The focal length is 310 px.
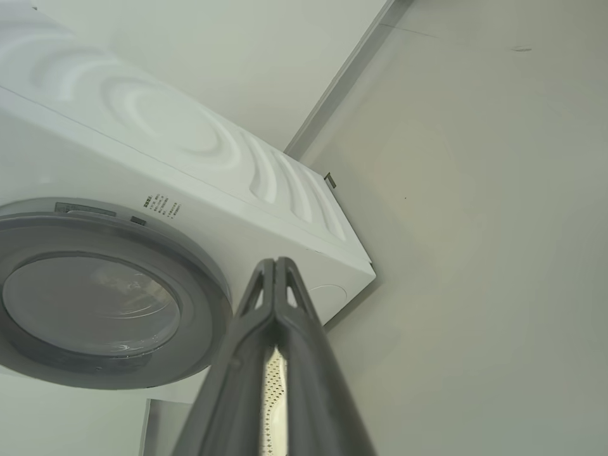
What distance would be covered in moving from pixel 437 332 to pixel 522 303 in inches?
5.10

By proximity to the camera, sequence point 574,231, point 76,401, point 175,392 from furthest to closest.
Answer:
point 76,401
point 175,392
point 574,231

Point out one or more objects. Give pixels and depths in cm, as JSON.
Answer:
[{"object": "white washing machine", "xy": [126, 146], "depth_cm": 40.5}]

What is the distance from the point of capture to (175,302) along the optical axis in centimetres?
55.7

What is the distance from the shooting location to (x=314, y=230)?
0.596 meters

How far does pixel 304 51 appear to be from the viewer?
94.9 centimetres

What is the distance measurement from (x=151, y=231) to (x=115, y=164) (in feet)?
0.328

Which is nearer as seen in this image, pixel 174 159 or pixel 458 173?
pixel 174 159

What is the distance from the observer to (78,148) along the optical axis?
357 mm

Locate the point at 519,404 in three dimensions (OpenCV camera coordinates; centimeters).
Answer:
(26.3, 21.6, 39.7)

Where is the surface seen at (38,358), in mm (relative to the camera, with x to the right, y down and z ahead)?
(-516, 256, 559)

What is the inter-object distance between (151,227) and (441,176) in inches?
21.21

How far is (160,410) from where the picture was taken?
1422mm

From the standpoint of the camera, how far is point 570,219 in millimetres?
434

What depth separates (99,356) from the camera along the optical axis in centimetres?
61.5

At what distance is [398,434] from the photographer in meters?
0.501

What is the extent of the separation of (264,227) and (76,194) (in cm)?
26.5

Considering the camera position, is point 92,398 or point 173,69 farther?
point 92,398
